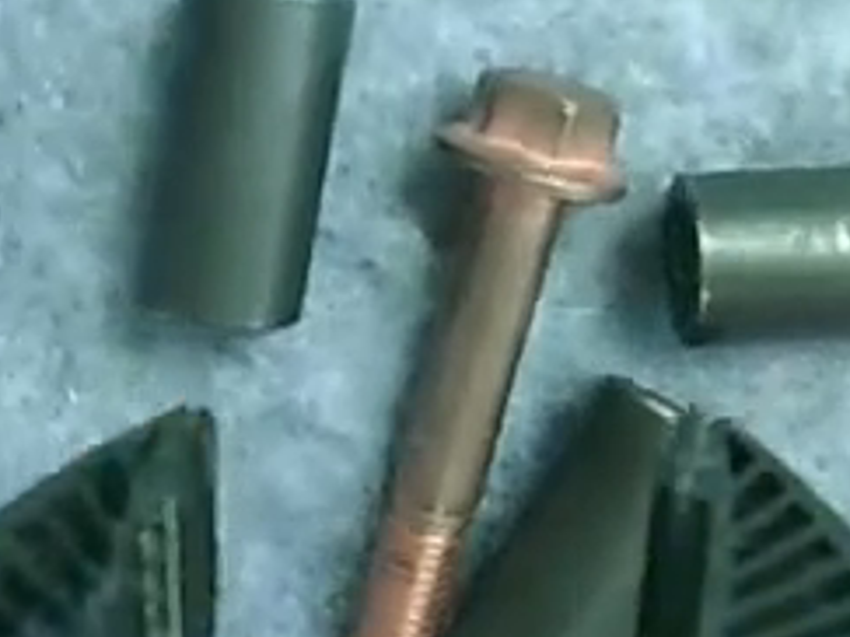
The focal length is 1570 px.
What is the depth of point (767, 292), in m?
0.156
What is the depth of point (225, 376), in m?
0.172
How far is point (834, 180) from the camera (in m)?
0.158
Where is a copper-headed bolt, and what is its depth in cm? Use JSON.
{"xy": [533, 131], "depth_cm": 15.4}
